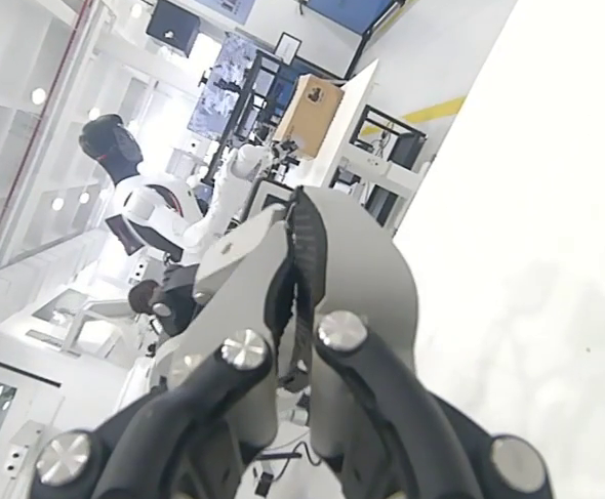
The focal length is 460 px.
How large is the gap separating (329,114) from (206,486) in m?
1.964

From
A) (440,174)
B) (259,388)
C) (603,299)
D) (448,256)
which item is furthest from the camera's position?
(440,174)

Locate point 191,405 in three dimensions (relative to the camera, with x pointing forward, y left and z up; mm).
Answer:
(77, 18, -25)

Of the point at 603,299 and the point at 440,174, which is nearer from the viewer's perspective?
the point at 603,299

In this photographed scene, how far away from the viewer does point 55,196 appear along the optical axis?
17.595 ft

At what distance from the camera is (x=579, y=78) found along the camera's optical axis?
0.333 m

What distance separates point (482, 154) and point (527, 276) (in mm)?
179

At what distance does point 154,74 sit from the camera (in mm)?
5000

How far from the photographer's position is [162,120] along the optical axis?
5.157m

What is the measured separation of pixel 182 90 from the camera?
197.82 inches

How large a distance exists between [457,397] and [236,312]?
0.939 ft

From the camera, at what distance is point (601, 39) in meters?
0.325

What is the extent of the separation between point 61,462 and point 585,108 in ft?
1.208

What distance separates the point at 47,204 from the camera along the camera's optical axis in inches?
210.07

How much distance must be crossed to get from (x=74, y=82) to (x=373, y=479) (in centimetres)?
545.1

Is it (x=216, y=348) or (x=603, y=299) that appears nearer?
(x=216, y=348)

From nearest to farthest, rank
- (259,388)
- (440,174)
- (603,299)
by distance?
1. (259,388)
2. (603,299)
3. (440,174)

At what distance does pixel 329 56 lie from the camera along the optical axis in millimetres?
5021

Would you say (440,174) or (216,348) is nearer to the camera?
(216,348)

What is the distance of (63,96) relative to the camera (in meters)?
4.670

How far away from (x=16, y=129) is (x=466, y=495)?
5.581 metres

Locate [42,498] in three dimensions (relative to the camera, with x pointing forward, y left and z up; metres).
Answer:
(0.069, 0.036, -0.034)

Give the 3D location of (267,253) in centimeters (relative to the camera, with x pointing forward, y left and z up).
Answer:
(11.8, 0.9, 0.0)
